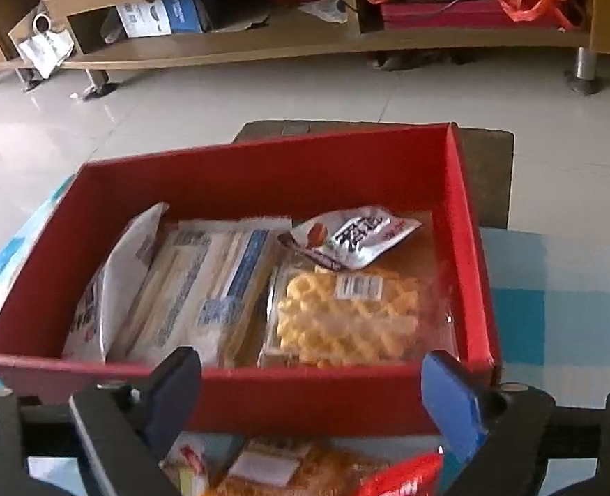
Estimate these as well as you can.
Locate the long wooden TV cabinet with one point. Don't guess: give 'missing' if it isn't shown.
x=445, y=40
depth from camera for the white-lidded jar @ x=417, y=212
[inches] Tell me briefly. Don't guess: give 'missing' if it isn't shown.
missing
Calculate the distance from the point at x=241, y=282 to the point at x=385, y=390. [inches] Tell me briefly.
Straight line: 5.3 in.
Locate a small red-and-white sachet with one point. Don't guess: give 'missing' if it isn't shown.
x=362, y=234
If I'm looking through this camera, how far away is the pale wafer pack? [inches] Tell me briefly. Don't guess: give 'missing' if it isn't shown.
The pale wafer pack sits about 12.9 in away.
Checking: how far is the point at x=71, y=195 from my camera right now? [inches] Tell me briefly.
Roughly 14.2 in from the viewpoint.
